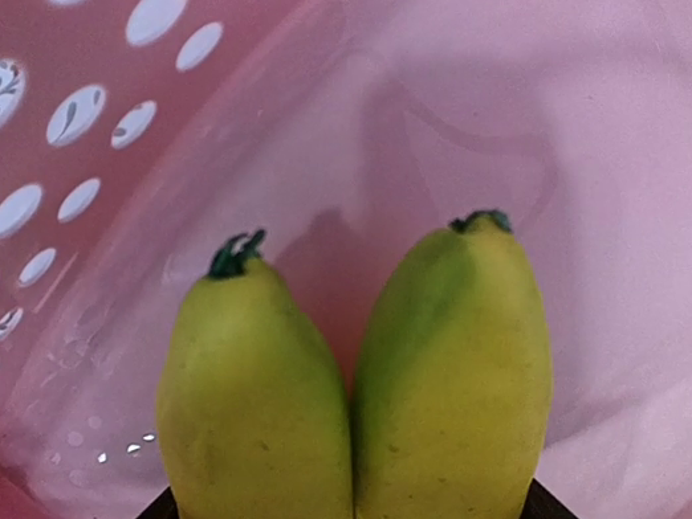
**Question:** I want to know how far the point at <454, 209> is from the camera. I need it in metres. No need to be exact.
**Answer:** 0.09 metres

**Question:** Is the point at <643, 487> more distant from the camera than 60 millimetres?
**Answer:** Yes

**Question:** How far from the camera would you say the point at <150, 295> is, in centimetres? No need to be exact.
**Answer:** 9 centimetres

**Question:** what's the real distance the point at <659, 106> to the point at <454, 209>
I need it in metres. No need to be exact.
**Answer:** 0.06 metres

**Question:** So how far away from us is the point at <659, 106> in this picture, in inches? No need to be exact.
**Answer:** 3 inches

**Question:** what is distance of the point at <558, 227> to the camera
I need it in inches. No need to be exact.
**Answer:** 3 inches

